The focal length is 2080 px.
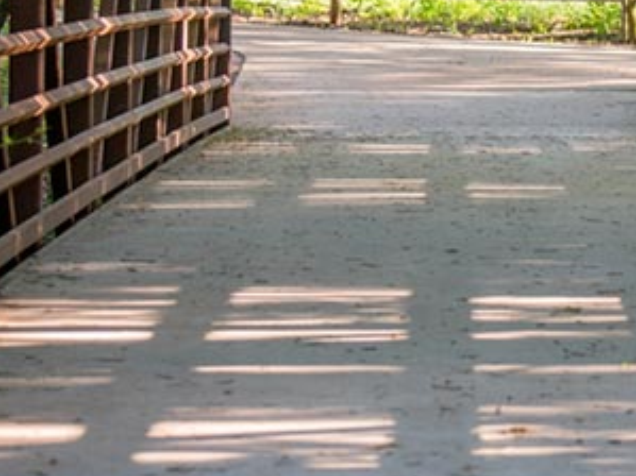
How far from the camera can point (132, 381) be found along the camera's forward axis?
511cm

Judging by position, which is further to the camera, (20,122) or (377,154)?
(377,154)

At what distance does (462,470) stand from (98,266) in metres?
2.73

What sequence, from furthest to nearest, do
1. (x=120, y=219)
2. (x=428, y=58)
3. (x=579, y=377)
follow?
(x=428, y=58) > (x=120, y=219) > (x=579, y=377)

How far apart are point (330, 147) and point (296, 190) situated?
198 cm

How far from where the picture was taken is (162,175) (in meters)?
9.48

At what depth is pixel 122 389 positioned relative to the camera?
5.02m

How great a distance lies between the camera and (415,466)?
170 inches

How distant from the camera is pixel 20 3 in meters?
6.83

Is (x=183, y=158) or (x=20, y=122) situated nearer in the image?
(x=20, y=122)

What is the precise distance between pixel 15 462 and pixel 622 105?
10789 mm

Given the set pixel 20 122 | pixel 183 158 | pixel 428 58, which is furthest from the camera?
pixel 428 58

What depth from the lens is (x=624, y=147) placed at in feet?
36.4

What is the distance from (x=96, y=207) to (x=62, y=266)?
5.06ft

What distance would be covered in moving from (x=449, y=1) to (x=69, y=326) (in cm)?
1866

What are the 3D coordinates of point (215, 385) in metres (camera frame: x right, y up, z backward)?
(-0.24, -0.36, -5.07)

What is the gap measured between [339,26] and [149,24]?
14.4m

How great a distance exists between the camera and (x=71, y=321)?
5846 mm

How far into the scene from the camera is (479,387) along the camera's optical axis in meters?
5.04

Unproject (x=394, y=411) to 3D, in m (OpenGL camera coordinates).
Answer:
(0.18, -0.40, -4.80)

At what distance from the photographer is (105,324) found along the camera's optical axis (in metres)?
5.81

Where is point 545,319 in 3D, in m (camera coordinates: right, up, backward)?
(0.64, -0.23, -5.89)

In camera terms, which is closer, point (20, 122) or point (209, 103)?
point (20, 122)
